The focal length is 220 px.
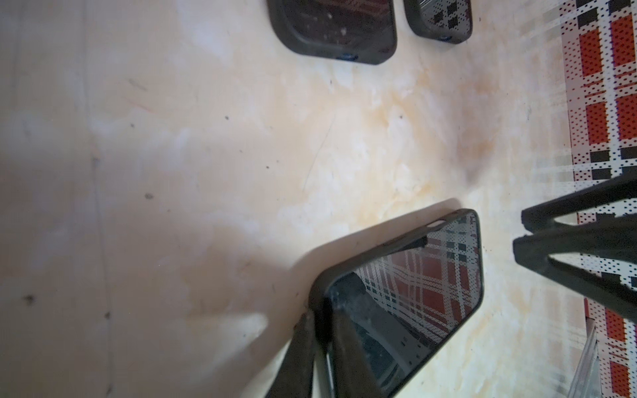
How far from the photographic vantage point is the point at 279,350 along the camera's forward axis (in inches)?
3.74

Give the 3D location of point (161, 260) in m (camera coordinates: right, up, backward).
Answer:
(-0.053, -0.019, -0.074)

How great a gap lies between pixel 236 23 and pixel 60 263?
9.3 centimetres

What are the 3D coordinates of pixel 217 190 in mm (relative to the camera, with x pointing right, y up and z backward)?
(-39, 2, -83)

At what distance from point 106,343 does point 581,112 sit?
0.68m

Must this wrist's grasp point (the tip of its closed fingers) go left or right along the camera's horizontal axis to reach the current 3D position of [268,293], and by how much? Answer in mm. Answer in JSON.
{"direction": "left", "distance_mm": 21}

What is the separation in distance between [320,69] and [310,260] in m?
0.09

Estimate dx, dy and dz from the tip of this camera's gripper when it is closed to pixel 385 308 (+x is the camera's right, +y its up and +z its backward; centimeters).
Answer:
(3.4, -0.4, -2.3)

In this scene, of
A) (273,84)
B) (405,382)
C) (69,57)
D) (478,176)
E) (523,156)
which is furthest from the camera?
(523,156)

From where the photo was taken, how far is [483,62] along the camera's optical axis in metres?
0.21

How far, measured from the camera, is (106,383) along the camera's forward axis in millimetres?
66

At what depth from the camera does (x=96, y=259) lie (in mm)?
65

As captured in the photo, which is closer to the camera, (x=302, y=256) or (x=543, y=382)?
(x=302, y=256)

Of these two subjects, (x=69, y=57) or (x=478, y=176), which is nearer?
(x=69, y=57)

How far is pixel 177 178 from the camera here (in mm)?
76

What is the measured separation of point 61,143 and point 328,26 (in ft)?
0.34

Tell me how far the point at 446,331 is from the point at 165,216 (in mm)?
171

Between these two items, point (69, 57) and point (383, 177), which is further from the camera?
point (383, 177)

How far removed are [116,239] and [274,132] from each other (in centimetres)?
6.3

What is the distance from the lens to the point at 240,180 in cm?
8.7

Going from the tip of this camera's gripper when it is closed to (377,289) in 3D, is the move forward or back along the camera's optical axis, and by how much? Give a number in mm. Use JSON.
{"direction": "forward", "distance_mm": 21}

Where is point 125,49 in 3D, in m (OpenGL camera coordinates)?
(-0.061, 0.043, -0.069)

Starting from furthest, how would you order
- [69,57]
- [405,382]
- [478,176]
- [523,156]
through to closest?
[523,156], [478,176], [405,382], [69,57]

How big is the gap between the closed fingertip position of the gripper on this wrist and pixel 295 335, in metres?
0.02

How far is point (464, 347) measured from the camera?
6.96 inches

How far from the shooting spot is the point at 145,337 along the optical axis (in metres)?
0.07

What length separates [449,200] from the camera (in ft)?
0.55
